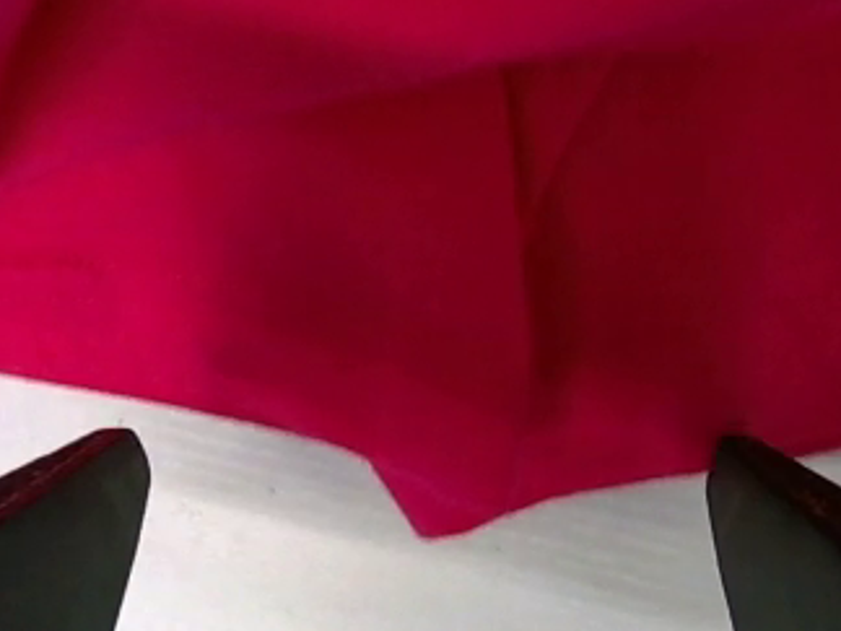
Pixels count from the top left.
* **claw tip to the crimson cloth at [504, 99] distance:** 53 mm.
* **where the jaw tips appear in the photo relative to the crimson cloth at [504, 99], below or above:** Below.
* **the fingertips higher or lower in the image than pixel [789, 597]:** Higher.
